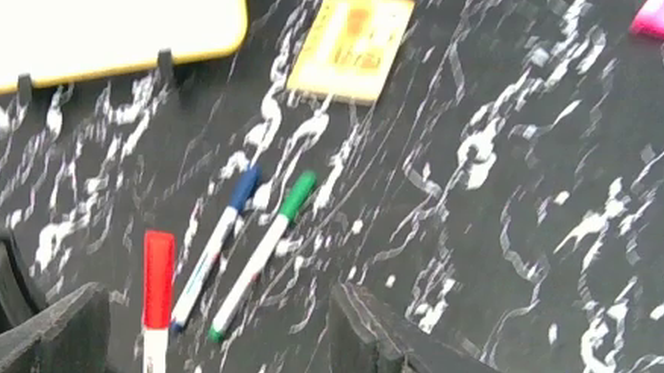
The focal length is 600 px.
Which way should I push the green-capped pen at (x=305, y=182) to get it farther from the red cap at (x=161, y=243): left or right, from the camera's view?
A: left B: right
B: right
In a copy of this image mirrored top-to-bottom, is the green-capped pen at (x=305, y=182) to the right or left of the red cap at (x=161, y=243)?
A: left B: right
B: right
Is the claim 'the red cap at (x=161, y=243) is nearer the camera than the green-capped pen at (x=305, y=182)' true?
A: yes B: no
A: yes
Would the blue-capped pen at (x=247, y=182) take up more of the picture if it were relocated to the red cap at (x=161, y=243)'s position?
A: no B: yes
B: yes
